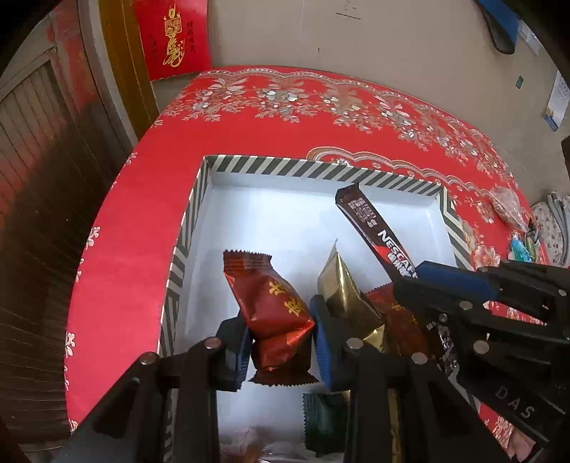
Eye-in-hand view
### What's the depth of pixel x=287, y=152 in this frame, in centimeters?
Its depth is about 22.0 centimeters.

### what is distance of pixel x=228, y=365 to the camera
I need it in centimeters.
Somewhere near 7.0 centimeters.

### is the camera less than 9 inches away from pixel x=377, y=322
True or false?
true

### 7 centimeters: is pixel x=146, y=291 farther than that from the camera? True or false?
true

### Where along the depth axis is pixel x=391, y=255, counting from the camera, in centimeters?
12.0 centimeters or so.

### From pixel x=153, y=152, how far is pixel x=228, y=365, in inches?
Roughly 9.7 inches in a straight line.

